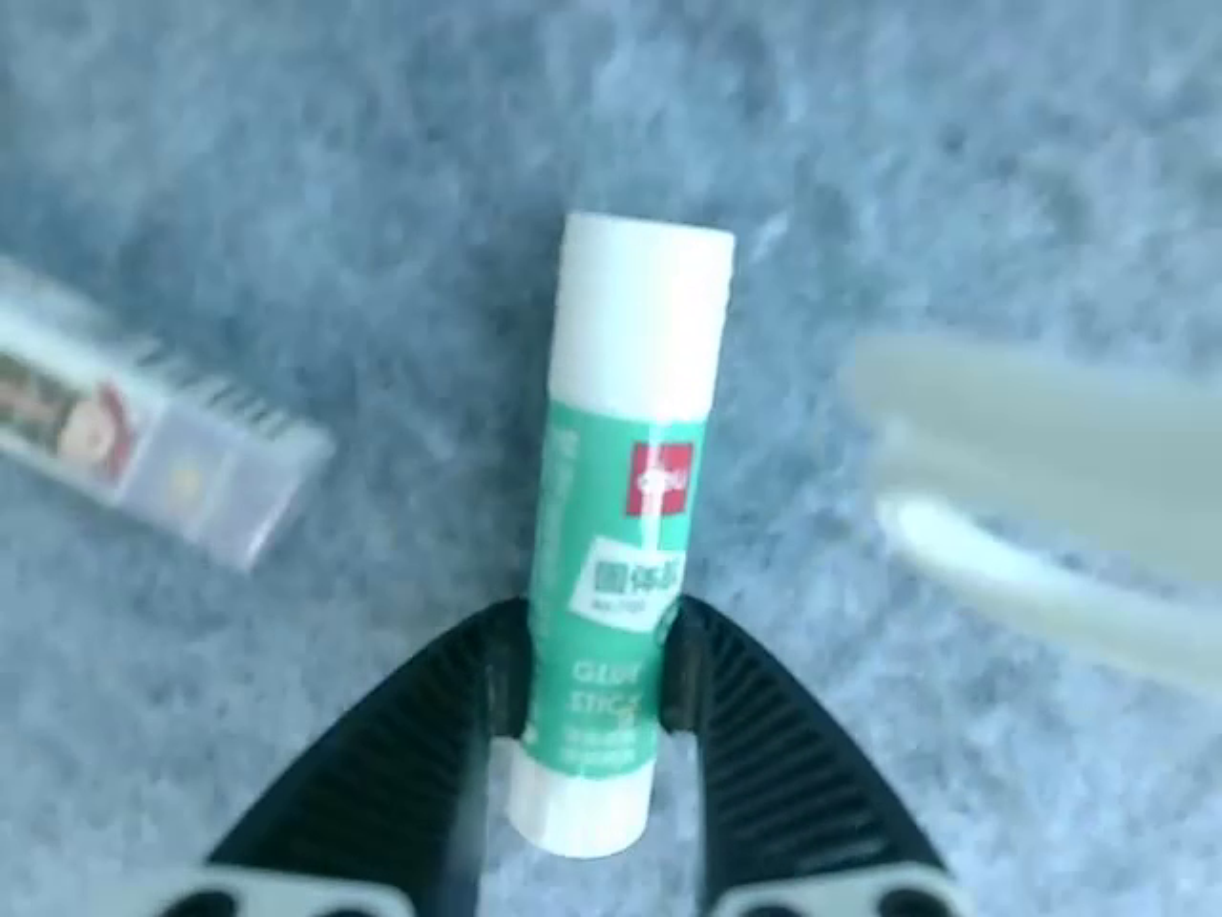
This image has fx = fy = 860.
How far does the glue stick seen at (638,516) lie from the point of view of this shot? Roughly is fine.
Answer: 101 millimeters.
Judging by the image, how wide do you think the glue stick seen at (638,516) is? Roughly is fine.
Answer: I'd estimate 19 millimeters.
